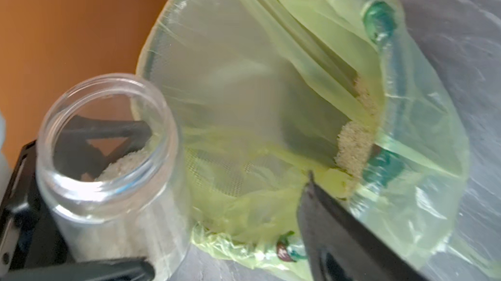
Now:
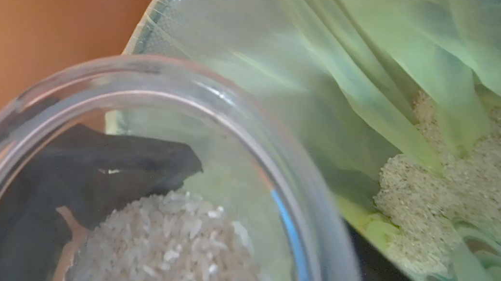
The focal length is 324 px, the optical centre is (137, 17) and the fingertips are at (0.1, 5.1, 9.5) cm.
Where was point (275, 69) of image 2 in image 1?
[250, 57]
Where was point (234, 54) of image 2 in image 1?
[220, 46]
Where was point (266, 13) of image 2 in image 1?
[240, 16]
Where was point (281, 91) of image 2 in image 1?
[257, 73]
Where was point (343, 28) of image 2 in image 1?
[291, 24]
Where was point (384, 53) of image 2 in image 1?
[318, 38]
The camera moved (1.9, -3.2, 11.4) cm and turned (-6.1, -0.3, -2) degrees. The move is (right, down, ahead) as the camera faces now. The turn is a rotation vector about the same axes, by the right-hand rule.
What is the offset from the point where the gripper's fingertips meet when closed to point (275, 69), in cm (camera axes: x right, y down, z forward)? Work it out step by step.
Same point in image 1: (250, 57)
Lens distortion: small
With the camera's turn undone = (250, 57) rotated by (6.1, 0.3, 2) degrees = (250, 26)
Shift in y = 26 − 69 = -43 px
Pixels from centre = 26 − 17 = 9 px
Depth = (focal length × move down − pixels from centre × move ahead) / shift = (324 × (-3.2) − 9 × 11.4) / (-43) = (-1036.8 − 102.6) / (-43) = -1139.4 / (-43) = 26.5 cm
Right of the camera ≈ 11.3 cm
Down from the camera ≈ 4.0 cm
From the fingertips = (right, down, depth) − fingertips = (11.3, 4.0, 26.5) − (0.1, 5.1, 9.5) = (11.2, -1.1, 17.0) cm
Would the fingertips close on that exact spot? no
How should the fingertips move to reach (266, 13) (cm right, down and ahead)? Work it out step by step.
Same point in image 1: (240, 16)
Lens distortion: small
With the camera's turn undone = (240, 16) rotated by (6.1, 0.3, 2) degrees = (243, -15)
Shift in y = -15 − 13 = -28 px
Pixels from centre = -15 − 17 = -32 px
Depth = (focal length × move down − pixels from centre × move ahead) / shift = (324 × (-3.2) − (-32) × 11.4) / (-28) = (-1036.8 − (-364.8)) / (-28) = -672 / (-28) = 24.0 cm
Right of the camera = (x − centre x) × depth / focal length = (266 − 137) × 24.0 / 324 = 9.6 cm
Down from the camera = (y − centre y) × depth / focal length = (13 − 17) × 24.0 / 324 = -0.3 cm
From the fingertips = (right, down, depth) − fingertips = (9.6, -0.3, 24.0) − (0.1, 5.1, 9.5) = (9.5, -5.4, 14.5) cm
Would the fingertips close on that exact spot? no
